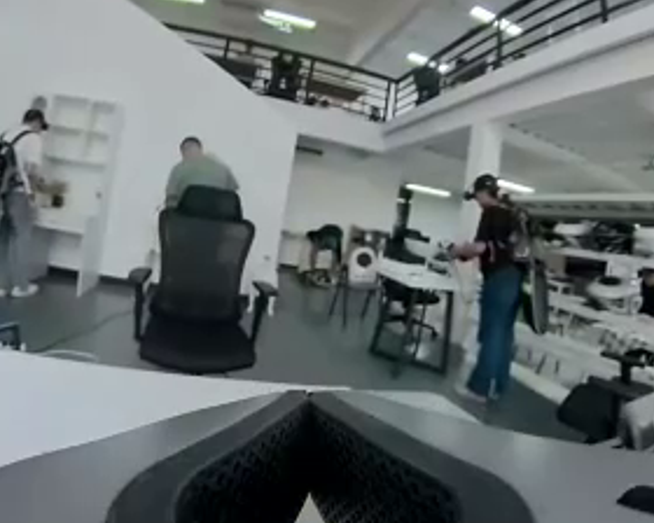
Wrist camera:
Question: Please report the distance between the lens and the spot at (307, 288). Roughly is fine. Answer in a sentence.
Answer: Relative to the camera, the spot at (307, 288) sits at a depth of 208in.

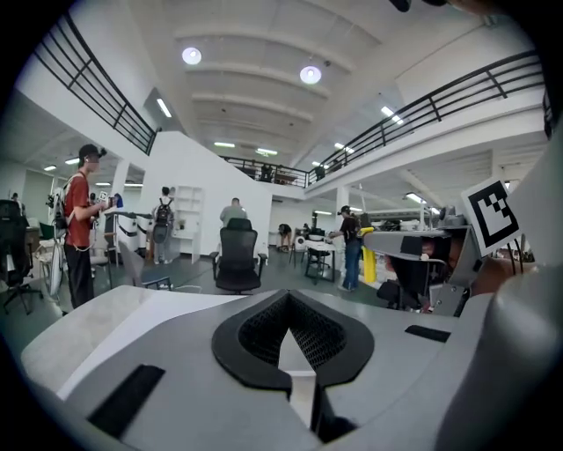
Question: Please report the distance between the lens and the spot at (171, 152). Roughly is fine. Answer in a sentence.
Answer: Relative to the camera, the spot at (171, 152) sits at a depth of 111in.

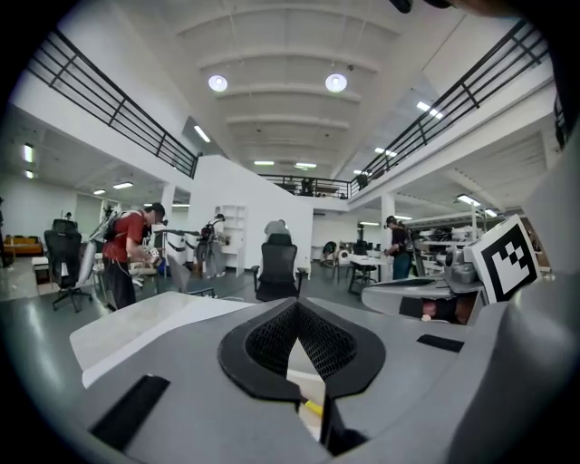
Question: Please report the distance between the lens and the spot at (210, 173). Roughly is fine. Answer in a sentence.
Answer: Relative to the camera, the spot at (210, 173) sits at a depth of 148in.

